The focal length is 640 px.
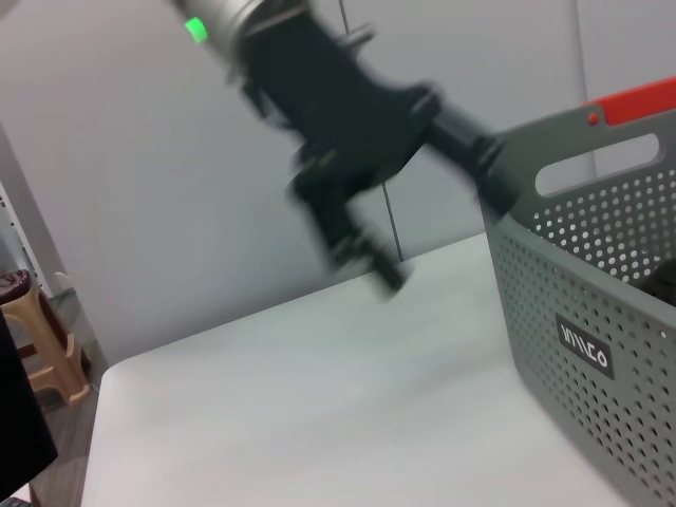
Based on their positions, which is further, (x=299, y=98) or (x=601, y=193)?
(x=601, y=193)

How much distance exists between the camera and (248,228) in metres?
0.779

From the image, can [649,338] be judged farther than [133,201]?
No

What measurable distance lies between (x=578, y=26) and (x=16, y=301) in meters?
1.932

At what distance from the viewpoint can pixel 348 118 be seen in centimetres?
37.4

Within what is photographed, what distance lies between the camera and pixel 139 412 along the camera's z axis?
630 mm

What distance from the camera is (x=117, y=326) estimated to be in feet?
2.570

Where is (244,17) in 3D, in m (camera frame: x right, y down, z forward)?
(-0.056, -0.134, 0.359)

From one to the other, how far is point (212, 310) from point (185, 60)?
0.298 metres

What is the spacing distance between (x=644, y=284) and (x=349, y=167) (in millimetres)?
305

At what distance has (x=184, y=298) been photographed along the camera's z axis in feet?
2.590

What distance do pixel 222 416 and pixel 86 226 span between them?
0.299 meters

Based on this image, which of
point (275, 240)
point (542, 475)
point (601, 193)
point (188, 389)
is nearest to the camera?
point (542, 475)

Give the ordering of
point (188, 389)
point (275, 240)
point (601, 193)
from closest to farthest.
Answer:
point (601, 193) → point (188, 389) → point (275, 240)

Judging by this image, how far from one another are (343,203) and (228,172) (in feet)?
1.269

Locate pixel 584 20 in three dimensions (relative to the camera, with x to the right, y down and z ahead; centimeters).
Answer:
(28.3, -28.0, 76.4)

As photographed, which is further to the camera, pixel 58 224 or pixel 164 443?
pixel 58 224

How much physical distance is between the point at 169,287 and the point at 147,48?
27.7 cm

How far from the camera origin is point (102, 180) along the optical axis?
72.4 centimetres

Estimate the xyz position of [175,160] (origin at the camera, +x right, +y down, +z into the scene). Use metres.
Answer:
(-0.192, -0.111, 0.732)

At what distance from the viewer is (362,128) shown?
37.5 centimetres

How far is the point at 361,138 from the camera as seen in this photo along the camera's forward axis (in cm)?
37.6

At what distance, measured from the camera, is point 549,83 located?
79.0 cm
